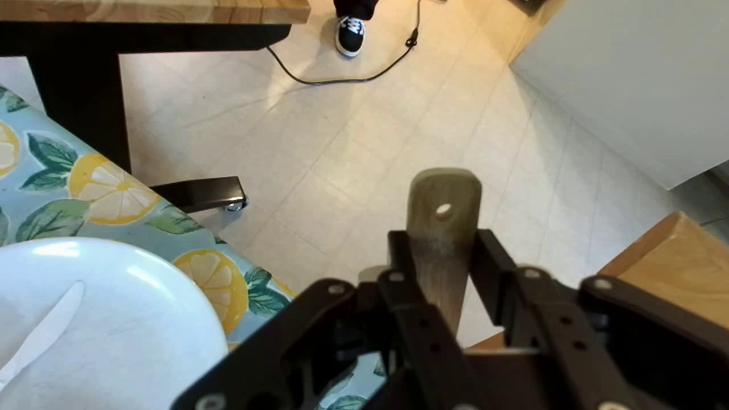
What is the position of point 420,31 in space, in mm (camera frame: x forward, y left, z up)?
(2067, -266, 875)

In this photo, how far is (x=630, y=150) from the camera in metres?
2.308

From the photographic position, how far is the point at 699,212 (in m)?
2.369

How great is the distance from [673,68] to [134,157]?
226.7 cm

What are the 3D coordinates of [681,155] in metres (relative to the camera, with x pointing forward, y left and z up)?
(2.204, -1.659, 0.274)

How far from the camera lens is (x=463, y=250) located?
16.1cm

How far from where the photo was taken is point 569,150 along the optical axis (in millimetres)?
2121

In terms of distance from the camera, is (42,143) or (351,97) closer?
(42,143)

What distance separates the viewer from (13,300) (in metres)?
0.295

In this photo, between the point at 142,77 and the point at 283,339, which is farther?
the point at 142,77

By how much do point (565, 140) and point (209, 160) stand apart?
1757 millimetres

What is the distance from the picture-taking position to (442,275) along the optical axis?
0.542 feet

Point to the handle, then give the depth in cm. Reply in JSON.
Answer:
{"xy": [444, 205], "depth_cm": 15.9}

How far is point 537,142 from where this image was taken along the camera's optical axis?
204.4 cm

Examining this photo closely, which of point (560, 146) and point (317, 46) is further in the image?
point (560, 146)

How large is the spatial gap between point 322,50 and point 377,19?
418 mm

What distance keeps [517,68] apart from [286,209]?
5.428 ft

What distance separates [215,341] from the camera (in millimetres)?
320
